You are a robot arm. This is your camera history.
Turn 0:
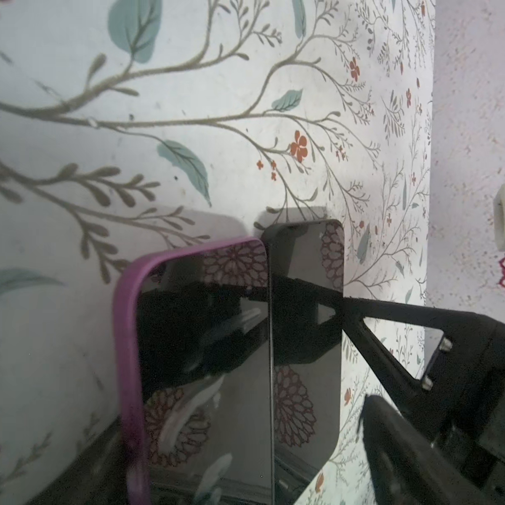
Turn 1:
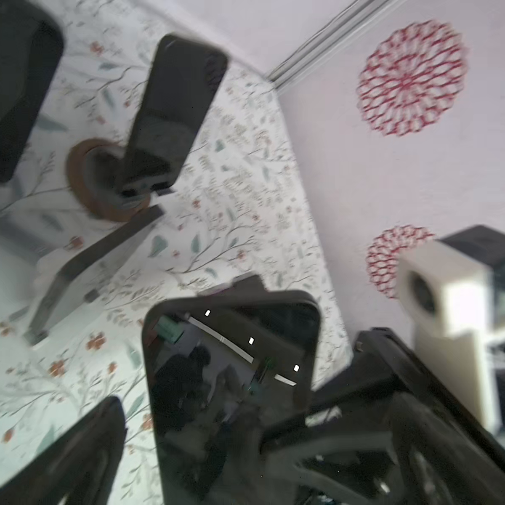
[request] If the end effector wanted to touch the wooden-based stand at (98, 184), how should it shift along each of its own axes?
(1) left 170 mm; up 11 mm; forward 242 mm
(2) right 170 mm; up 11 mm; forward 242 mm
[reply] 1
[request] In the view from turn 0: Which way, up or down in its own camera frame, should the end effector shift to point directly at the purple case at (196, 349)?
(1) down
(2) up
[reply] 2
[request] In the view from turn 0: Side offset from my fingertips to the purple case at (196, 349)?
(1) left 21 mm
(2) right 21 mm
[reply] 1
